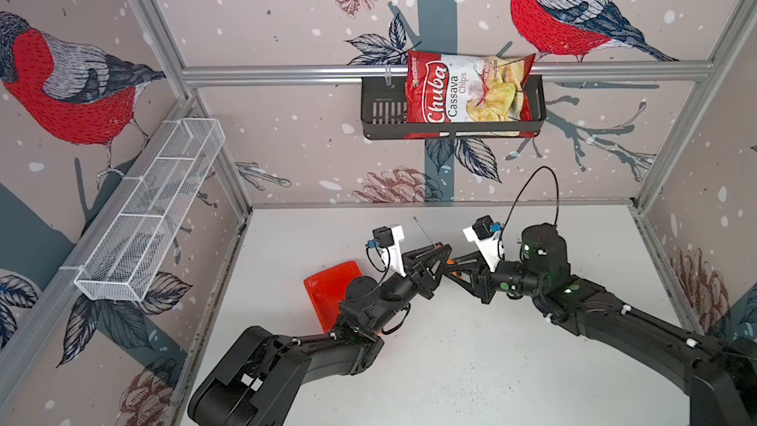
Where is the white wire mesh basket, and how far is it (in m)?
(159, 200), 0.815 m
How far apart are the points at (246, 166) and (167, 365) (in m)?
0.55
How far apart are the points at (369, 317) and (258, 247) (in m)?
0.59
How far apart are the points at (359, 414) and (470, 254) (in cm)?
40.7
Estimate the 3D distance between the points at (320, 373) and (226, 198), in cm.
80.3
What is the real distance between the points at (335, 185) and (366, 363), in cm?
66.4
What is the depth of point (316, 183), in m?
1.23
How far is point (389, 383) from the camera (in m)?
0.89
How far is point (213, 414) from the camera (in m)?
0.47
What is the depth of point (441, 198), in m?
1.27
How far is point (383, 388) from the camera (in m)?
0.89
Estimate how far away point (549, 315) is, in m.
0.65
